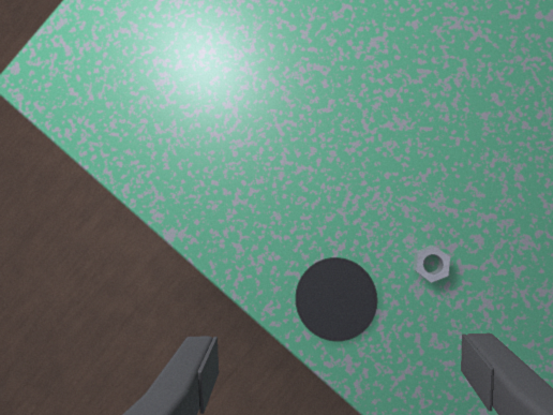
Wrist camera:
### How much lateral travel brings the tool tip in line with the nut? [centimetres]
13.0 cm to the right.

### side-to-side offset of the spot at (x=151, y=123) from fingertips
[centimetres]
18.8 cm to the left.

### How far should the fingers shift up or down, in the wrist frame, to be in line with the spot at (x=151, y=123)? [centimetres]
8.9 cm up.

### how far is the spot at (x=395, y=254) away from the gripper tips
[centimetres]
31.6 cm.

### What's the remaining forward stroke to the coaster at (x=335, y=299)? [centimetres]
29.0 cm.

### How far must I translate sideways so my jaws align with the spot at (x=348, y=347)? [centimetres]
3.6 cm to the right.

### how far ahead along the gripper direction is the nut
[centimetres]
28.1 cm.

